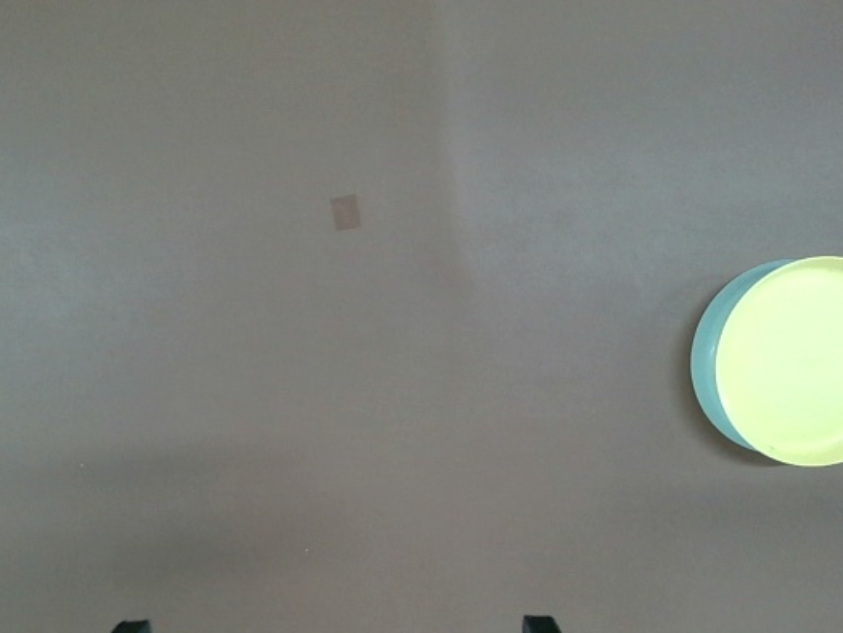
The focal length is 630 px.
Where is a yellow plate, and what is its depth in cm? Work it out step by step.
Position in the image: (801, 358)
Opposite edges: (802, 260), (802, 464)
Apparent span = 464 - 260 = 204 px
Actual span ≈ 18.6 cm
Depth = focal length · actual span / apparent span = 630 · 18.6 / 204 = 57.4 cm
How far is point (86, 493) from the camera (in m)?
0.593
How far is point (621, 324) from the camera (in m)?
0.575
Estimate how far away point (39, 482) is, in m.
0.592
